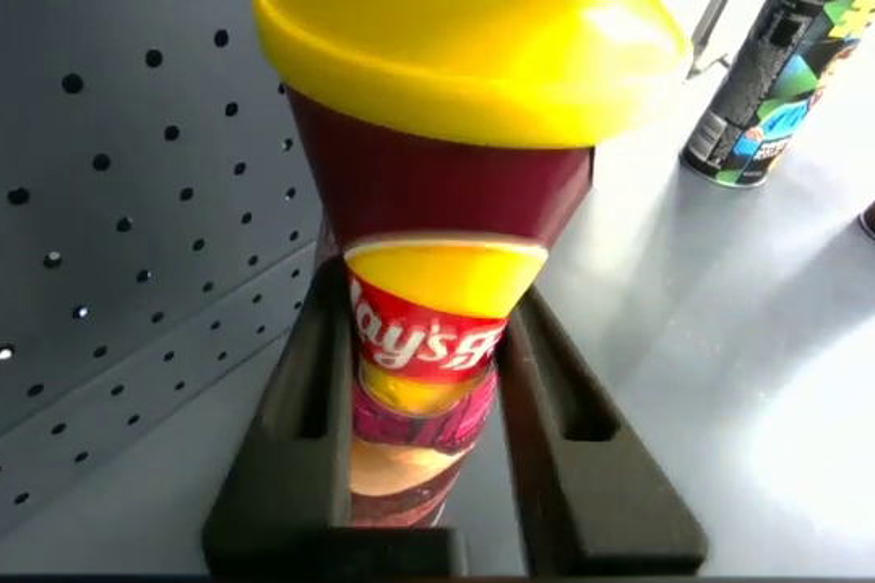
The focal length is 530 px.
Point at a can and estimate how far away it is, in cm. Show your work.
Location: (806, 33)
Opposite edges: (738, 52), (814, 103)
Apparent span = √((814 - 738)² + (103 - 52)²) = 92 px
Real span ≈ 6.0 cm
Depth = focal length × real span / apparent span = 530 × 6.0 / 92 = 34.6 cm
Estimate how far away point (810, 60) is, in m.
0.34
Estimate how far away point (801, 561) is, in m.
0.21
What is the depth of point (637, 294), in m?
0.30
